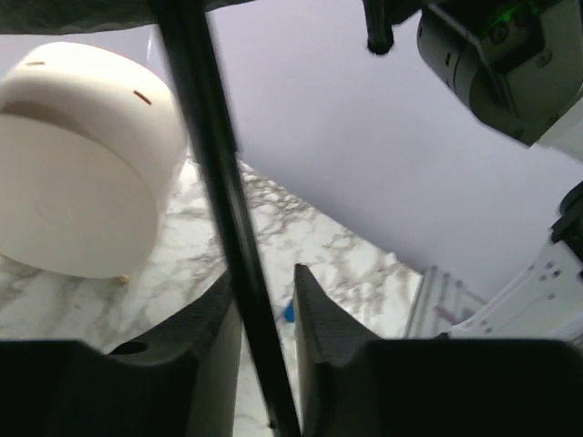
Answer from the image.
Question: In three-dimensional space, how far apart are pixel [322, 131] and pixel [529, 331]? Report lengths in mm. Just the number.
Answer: 512

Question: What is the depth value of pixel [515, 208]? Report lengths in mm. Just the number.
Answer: 699

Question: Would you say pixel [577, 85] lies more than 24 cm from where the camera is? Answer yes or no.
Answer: No.

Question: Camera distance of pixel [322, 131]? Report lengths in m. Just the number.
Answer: 0.782

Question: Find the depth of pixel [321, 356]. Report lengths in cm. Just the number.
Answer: 6.6

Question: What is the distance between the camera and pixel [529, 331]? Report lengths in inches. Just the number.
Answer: 15.7

